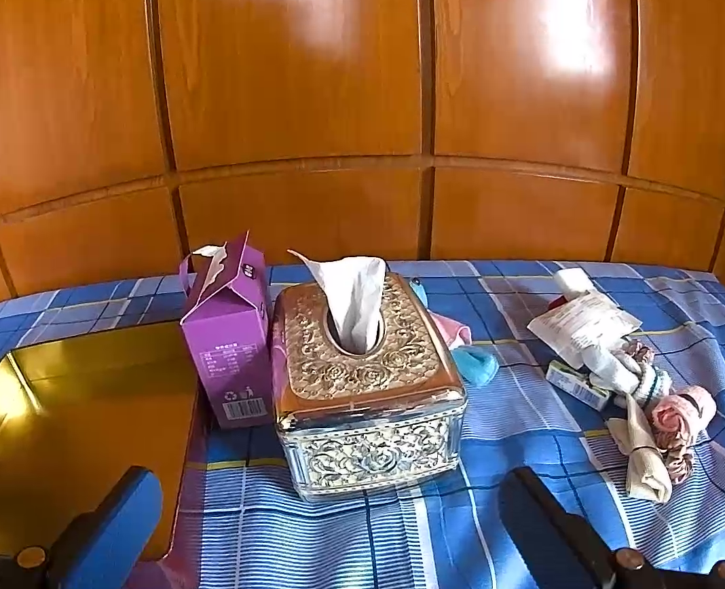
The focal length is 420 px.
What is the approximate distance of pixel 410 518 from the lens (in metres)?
0.258

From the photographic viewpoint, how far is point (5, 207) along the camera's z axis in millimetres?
525

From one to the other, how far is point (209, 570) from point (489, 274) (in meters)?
0.537

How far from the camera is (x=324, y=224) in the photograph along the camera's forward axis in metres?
0.636

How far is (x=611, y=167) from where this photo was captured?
633mm

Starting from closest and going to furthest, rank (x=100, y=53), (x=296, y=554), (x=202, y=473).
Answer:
1. (x=296, y=554)
2. (x=202, y=473)
3. (x=100, y=53)

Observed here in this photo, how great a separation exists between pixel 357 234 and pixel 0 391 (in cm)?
54.9

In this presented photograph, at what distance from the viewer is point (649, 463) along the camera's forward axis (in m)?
0.262

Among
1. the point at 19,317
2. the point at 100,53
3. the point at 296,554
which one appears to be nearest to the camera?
the point at 296,554

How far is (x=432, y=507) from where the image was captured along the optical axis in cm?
26.6

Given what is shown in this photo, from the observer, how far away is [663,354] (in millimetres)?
449

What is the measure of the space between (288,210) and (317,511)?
1.491 feet

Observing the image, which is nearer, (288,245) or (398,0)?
(398,0)

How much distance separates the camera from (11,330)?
0.496 m

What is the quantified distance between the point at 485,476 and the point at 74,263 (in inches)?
27.56

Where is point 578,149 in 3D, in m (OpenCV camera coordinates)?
(0.368, -0.254, 0.614)

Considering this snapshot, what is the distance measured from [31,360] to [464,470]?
1.608 feet

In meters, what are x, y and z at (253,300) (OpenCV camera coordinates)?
(-0.078, 0.004, 0.294)

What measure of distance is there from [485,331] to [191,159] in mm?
471

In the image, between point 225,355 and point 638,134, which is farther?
point 638,134

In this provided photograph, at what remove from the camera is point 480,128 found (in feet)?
1.927

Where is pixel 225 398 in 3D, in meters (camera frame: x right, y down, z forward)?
(-0.112, 0.084, 0.322)

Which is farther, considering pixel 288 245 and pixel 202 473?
pixel 288 245
